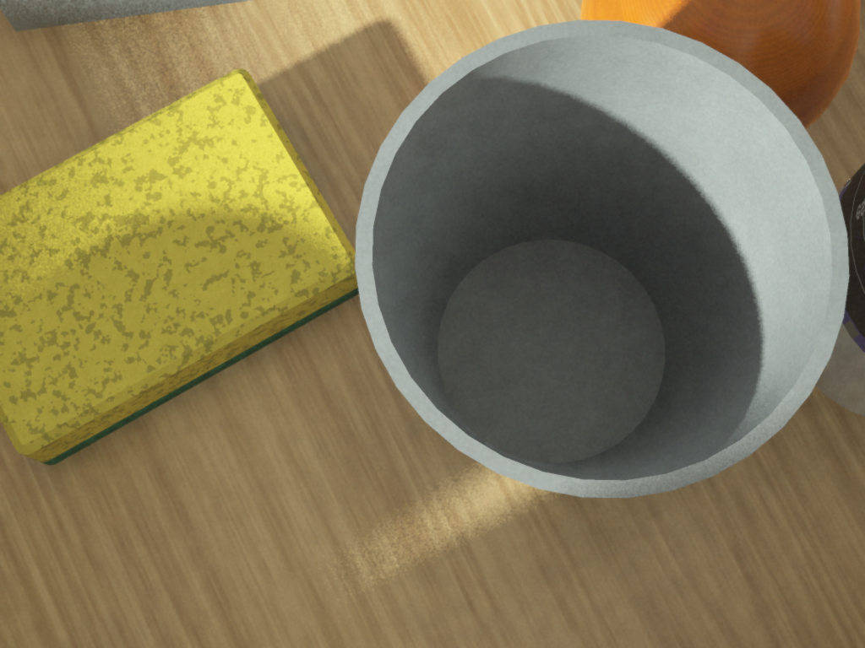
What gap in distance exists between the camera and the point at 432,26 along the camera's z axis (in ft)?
1.175

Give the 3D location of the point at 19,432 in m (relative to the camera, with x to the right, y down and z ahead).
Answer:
(-0.092, 0.024, 0.311)

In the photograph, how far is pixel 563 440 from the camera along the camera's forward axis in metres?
0.333

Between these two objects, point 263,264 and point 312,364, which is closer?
point 263,264

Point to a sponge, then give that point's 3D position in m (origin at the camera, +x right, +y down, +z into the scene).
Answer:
(158, 266), at (-0.062, -0.013, 0.319)

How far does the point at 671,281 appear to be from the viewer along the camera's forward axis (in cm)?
32.5

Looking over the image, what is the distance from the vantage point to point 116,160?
0.324 meters

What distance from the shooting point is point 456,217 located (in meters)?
0.305

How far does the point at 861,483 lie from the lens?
1.101 ft

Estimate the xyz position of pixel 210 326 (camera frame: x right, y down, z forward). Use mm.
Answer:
(-50, 1, 316)

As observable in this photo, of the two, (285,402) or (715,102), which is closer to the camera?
(715,102)

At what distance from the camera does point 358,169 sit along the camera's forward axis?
0.350 m

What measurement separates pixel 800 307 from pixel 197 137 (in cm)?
14.5

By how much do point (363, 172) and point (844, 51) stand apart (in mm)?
117

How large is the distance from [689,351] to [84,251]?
0.458 ft

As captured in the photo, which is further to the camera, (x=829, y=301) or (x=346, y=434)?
(x=346, y=434)

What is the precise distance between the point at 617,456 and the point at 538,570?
0.041 meters

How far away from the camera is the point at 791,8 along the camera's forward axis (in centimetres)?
29.9
